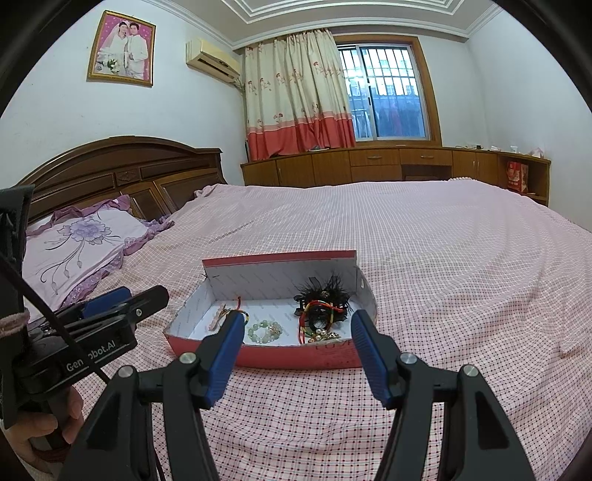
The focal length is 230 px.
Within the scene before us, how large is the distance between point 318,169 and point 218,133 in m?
1.03

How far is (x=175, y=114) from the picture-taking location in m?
1.25

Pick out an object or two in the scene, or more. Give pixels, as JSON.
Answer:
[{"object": "purple pillow", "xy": [81, 241]}]

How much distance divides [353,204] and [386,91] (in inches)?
91.29

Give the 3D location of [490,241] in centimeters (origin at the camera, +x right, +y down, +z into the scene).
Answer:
(47.4, -4.1, 40.5)

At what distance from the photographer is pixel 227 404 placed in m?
0.20

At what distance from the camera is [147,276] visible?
0.52 metres

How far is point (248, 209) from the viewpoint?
1.01m

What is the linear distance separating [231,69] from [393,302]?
2.48m

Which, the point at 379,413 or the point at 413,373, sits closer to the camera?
the point at 413,373

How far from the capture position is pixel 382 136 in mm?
2281

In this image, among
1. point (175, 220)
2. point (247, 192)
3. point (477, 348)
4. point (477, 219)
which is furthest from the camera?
point (247, 192)

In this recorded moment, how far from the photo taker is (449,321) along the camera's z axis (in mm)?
251

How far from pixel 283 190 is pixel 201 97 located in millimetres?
1286

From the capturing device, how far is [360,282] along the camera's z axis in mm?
338

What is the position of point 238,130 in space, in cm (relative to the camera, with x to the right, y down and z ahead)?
(-63.5, -138.0, 214.3)

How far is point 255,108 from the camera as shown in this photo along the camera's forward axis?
2132mm

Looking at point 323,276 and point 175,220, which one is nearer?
point 323,276
